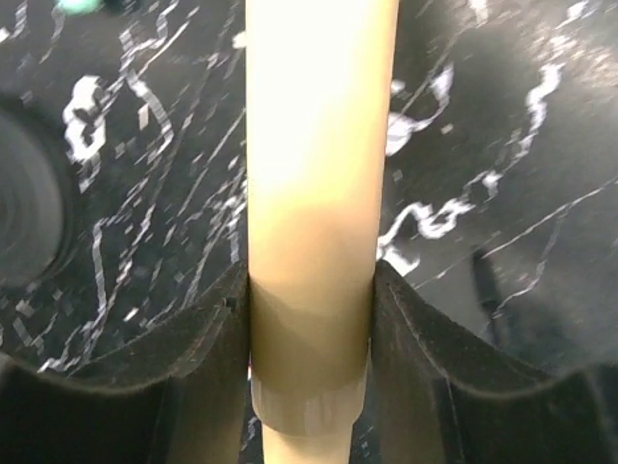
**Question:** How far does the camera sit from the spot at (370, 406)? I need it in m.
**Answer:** 0.272 m.

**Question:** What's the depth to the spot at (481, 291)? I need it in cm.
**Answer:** 23.4 cm.

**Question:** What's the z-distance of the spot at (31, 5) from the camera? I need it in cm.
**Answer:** 25.5 cm.

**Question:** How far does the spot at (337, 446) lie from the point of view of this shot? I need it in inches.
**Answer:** 5.7 in.

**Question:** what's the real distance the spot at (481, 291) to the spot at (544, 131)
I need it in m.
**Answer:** 0.075 m.

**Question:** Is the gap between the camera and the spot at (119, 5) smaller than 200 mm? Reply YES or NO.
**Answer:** NO.

